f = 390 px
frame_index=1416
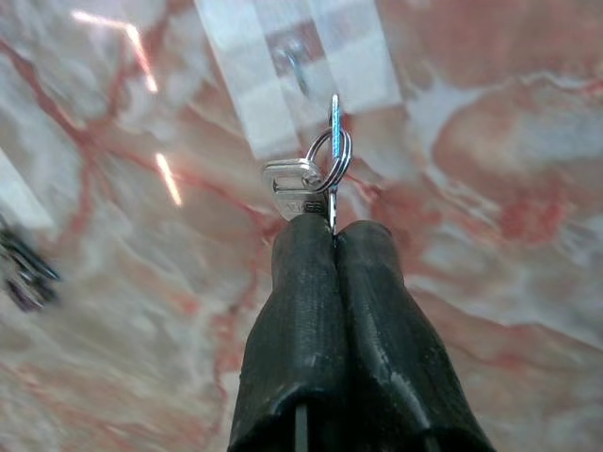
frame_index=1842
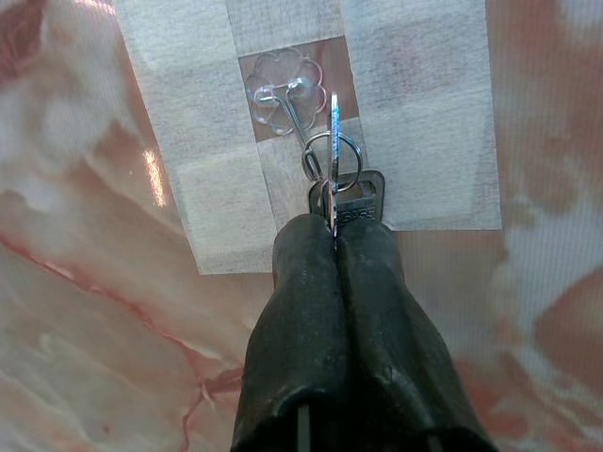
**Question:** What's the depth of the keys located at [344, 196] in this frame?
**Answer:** 4.6 inches

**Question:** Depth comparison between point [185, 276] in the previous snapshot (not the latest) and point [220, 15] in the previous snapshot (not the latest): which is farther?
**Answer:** Point [185, 276] in the previous snapshot (not the latest)

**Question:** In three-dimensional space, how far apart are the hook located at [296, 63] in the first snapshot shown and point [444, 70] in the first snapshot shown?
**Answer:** 3.5 inches

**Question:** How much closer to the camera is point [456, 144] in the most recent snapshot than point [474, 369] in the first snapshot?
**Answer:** 8.1 inches

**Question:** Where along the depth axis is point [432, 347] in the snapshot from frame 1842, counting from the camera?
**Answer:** 2.5 inches

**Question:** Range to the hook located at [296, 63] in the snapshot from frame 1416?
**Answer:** 9.1 inches

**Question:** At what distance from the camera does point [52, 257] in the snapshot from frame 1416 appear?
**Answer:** 13.6 inches

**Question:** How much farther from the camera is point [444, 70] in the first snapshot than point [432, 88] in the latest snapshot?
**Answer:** 4.6 inches

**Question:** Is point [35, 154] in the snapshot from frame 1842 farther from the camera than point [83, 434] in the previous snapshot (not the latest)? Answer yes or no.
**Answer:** No

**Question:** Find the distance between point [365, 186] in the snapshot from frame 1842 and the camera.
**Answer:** 4.5 inches

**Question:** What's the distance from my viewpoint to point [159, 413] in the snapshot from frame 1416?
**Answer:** 16.6 inches

